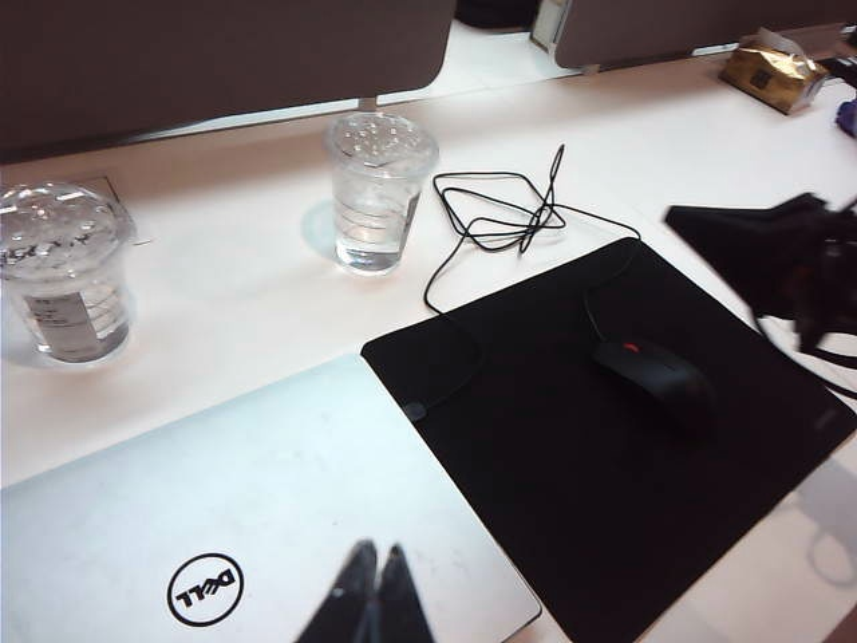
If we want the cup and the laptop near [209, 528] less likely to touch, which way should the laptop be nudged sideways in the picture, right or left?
left
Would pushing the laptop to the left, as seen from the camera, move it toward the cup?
no
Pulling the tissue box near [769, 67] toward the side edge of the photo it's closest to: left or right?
right
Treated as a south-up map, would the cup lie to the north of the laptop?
no
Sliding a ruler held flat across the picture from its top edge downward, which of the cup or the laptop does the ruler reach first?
the cup
